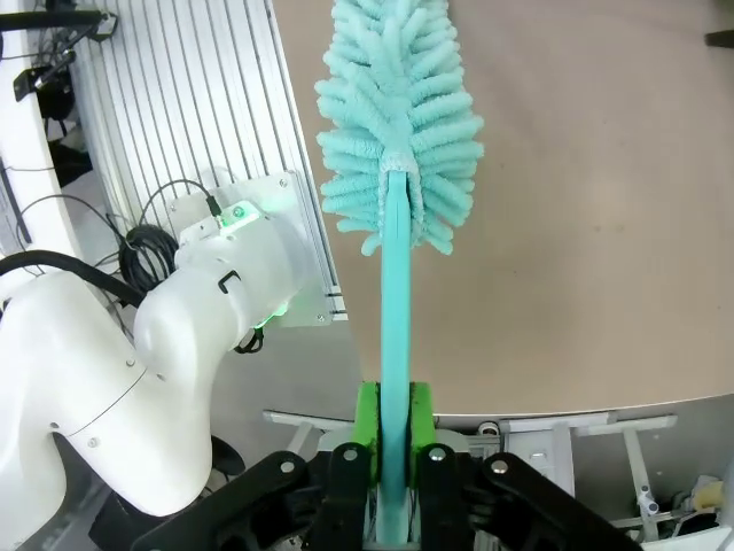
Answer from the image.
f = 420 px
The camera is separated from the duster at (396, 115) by 14 cm.
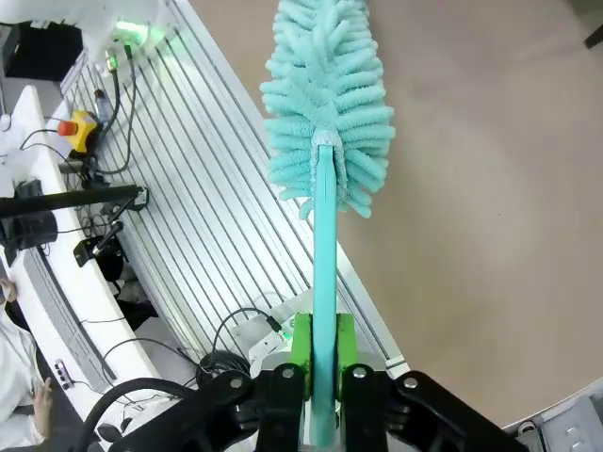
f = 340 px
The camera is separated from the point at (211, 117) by 58 cm.
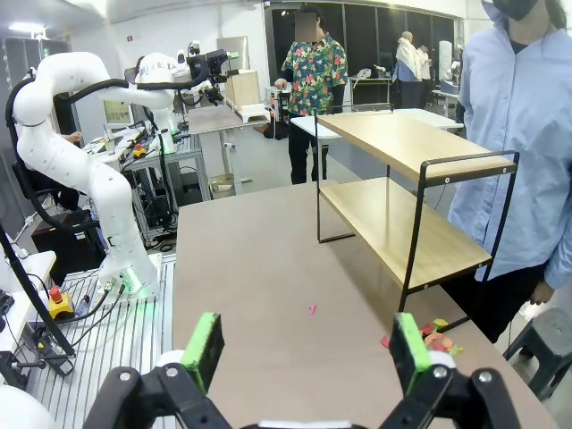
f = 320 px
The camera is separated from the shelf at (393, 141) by 50 cm.
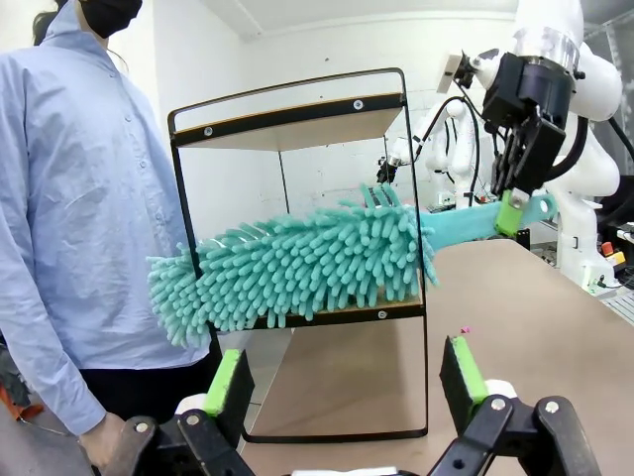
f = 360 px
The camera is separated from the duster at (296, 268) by 30 cm.
